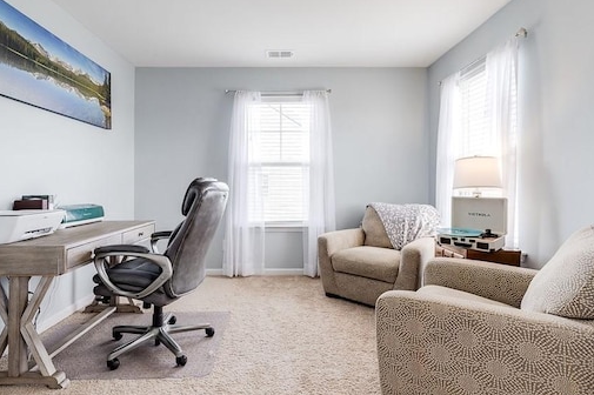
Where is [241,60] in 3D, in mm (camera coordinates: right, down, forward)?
(-636, -1553, 3721)

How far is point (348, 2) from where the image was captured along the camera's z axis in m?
2.56

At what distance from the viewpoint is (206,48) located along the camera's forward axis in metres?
3.37

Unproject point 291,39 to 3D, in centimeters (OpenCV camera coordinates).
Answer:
(-7, -152, 318)

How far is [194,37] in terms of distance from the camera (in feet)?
10.1

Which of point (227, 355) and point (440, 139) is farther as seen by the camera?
point (440, 139)

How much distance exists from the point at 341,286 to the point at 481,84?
223 centimetres

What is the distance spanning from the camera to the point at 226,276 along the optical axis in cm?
387

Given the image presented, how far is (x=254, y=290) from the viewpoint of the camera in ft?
11.2

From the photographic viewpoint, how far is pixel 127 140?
3.72 m

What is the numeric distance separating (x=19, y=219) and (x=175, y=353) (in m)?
1.13

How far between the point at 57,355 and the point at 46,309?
548 millimetres

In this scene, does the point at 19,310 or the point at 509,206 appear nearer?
the point at 19,310

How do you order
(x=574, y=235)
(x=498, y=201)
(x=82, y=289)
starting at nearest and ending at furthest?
(x=574, y=235), (x=498, y=201), (x=82, y=289)

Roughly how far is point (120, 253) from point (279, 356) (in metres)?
1.16

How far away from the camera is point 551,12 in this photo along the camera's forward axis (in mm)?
2239

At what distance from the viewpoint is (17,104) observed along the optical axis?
2086 mm

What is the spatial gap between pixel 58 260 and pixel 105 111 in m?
2.08

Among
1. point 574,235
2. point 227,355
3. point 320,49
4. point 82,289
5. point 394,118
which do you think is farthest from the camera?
point 394,118

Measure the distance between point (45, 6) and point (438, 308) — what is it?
3.24 meters

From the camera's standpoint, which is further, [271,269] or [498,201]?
[271,269]

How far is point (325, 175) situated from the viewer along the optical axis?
3.97 meters

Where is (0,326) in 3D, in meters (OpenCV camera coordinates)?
(-1.89, 0.82, 2.00)
